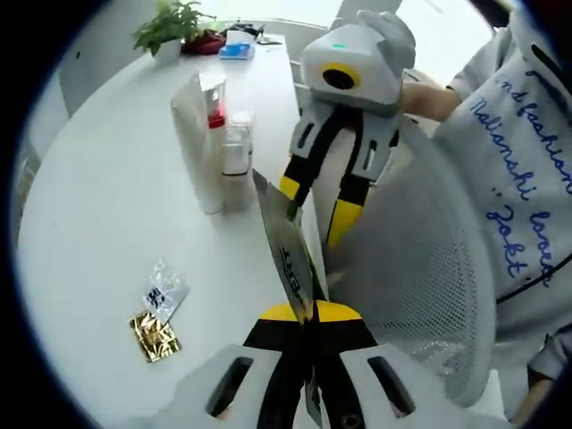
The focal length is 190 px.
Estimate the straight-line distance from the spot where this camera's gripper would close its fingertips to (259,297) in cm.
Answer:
10.4

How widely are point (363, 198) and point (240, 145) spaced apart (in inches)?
4.51

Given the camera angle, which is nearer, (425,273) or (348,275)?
(425,273)

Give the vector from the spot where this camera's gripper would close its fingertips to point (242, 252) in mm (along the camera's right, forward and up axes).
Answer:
(-73, 101, 11)

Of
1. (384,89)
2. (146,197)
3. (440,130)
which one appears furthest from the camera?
(146,197)

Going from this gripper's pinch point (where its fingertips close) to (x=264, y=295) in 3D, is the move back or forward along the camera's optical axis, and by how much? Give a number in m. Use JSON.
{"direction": "forward", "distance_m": 0.085}

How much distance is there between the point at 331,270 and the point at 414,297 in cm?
12.1

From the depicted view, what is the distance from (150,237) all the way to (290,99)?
0.434 m

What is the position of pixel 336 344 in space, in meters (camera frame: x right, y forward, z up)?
(0.013, 0.062, -0.049)

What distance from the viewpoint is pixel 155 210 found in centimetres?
21.4

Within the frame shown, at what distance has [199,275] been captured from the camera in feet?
0.644

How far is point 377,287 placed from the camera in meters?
0.240

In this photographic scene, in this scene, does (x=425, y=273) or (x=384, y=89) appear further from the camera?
(x=425, y=273)

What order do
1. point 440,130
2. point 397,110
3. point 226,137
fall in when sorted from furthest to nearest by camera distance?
point 440,130, point 226,137, point 397,110

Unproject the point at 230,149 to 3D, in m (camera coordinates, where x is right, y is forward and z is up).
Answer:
(-0.065, 0.152, 0.063)

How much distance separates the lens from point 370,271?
0.253 m

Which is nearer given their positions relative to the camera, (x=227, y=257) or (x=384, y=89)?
(x=384, y=89)

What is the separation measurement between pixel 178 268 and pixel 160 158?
204 mm

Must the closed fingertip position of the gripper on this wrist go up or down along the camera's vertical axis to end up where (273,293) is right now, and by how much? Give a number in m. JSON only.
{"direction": "down", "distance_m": 0.037}

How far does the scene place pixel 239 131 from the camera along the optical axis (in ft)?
0.513

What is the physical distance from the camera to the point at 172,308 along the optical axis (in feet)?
0.551

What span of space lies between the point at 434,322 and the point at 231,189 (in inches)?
10.94

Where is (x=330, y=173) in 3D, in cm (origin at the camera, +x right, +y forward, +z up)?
(4.6, 31.4, 7.9)

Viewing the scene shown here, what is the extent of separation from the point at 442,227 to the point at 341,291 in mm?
158

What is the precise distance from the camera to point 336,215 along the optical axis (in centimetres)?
15.3

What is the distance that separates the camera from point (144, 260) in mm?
181

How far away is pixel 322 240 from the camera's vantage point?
26.6 centimetres
